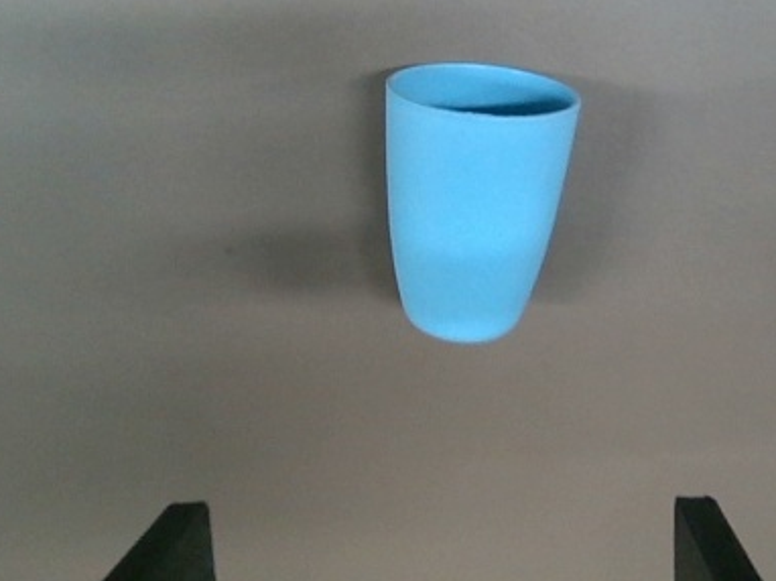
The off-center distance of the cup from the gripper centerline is 0.4 centimeters right.
